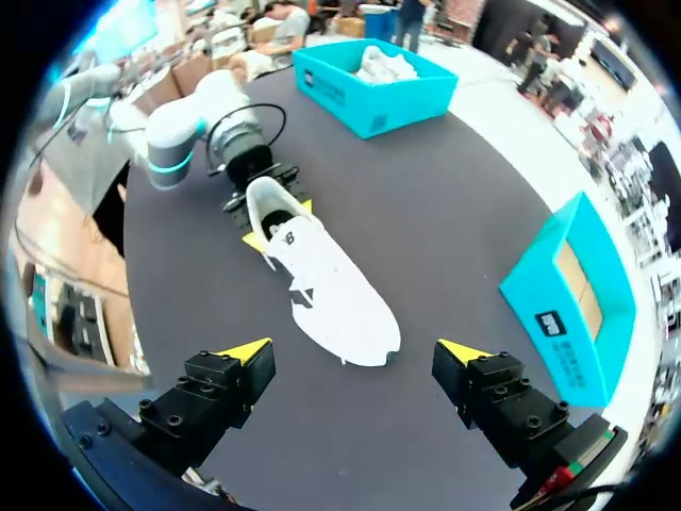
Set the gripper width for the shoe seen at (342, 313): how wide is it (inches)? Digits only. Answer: 3.5
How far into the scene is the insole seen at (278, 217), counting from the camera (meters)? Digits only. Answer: 0.322
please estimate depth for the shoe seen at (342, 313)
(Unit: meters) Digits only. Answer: 0.252
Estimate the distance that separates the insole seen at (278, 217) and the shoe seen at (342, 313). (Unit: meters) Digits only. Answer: 0.176
